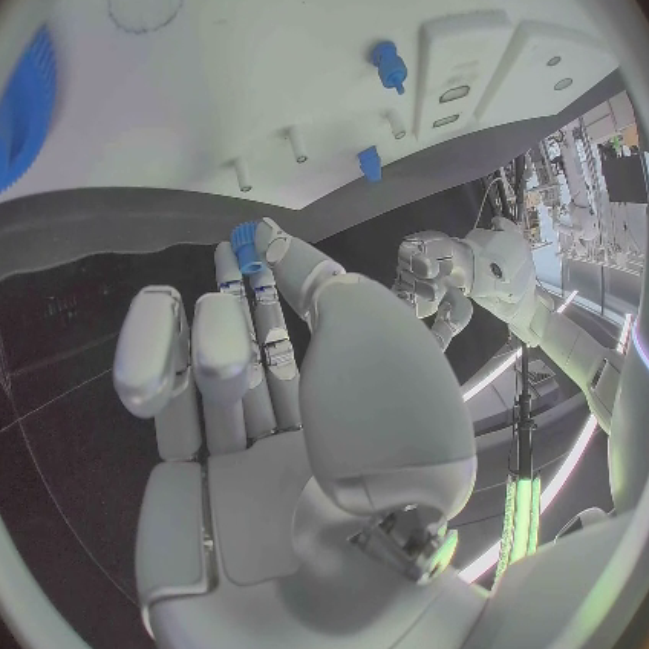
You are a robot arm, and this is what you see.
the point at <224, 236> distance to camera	26.6 centimetres
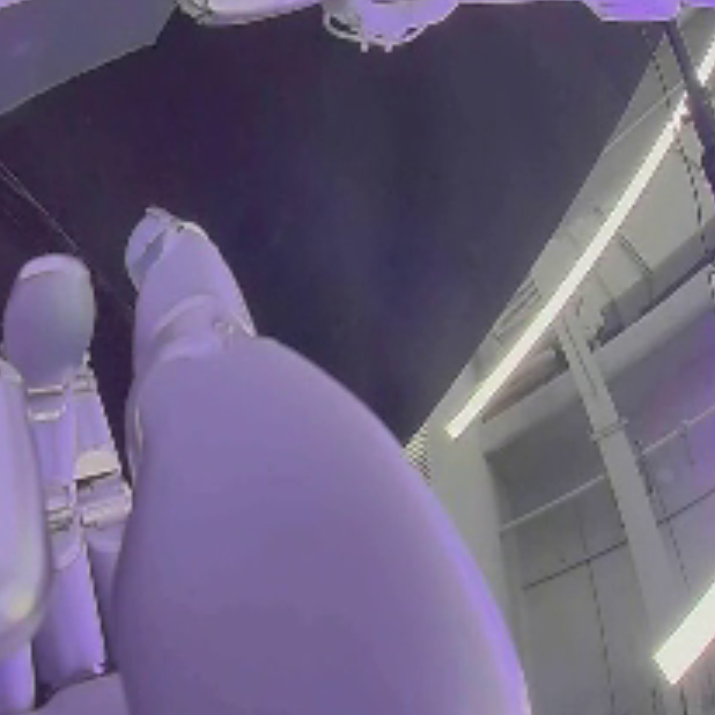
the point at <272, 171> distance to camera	112.3 centimetres
